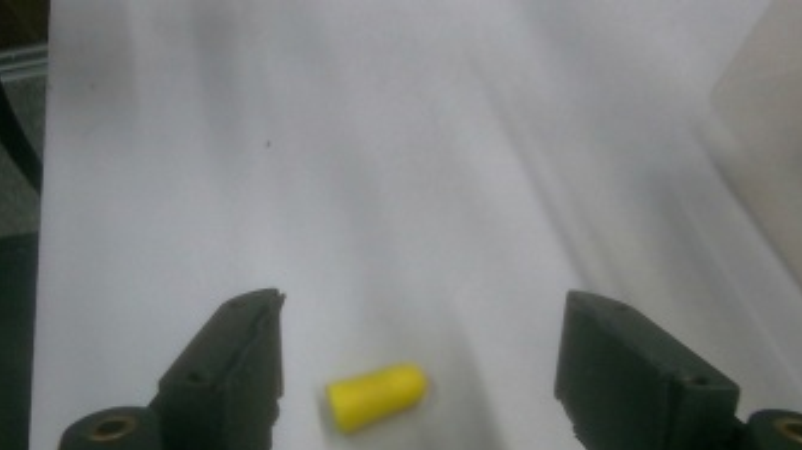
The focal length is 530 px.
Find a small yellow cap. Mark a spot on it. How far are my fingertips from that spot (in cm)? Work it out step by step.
Where the fingertips would meet: at (413, 319), depth ≈ 11.2 cm
Small yellow cap: at (376, 398), depth ≈ 13.0 cm
Forward = object depth − fingertip depth = 13.0 − 11.2 = 1.8 cm
Right of the fingertips ≈ -0.8 cm
Down from the fingertips ≈ 2.1 cm
Straight-line distance = √(forward² + right² + down²) = √(1.8² + (-0.8)² + 2.1²) = 2.9 cm
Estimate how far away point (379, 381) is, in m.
0.13
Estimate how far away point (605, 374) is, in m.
0.08
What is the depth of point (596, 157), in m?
0.17
